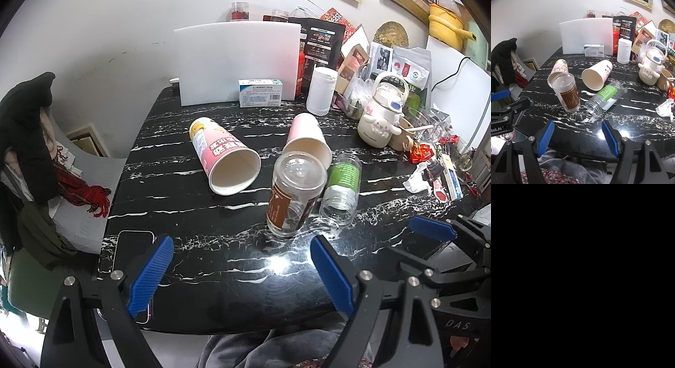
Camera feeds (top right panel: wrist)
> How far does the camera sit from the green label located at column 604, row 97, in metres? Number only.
0.23
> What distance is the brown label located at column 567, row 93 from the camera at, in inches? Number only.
8
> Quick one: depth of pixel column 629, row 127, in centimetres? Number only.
22
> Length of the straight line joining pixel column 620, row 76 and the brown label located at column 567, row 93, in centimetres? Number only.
28
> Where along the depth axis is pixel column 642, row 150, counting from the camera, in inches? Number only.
2
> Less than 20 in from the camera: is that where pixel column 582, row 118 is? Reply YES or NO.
YES.
